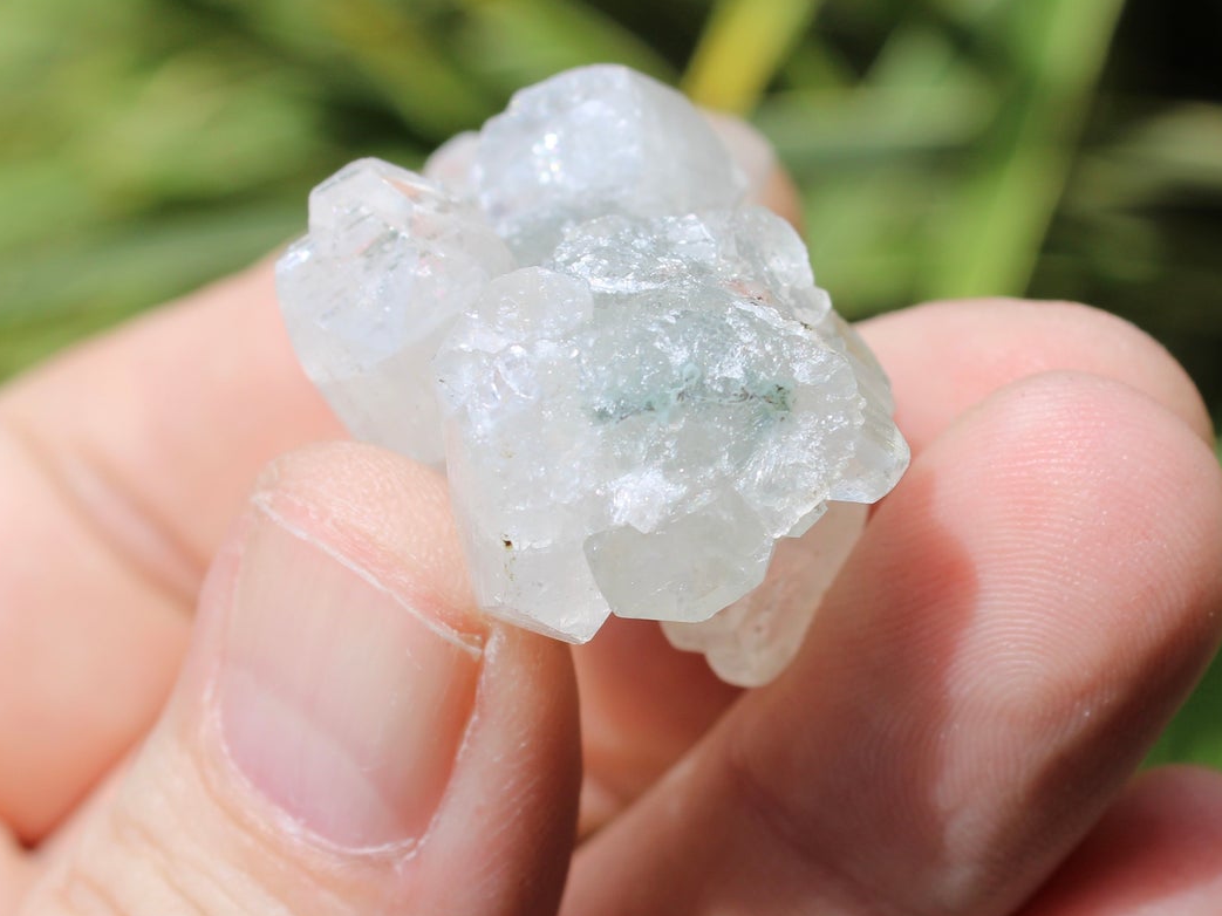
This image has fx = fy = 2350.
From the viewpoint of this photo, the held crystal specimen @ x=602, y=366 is 4.7 in away.
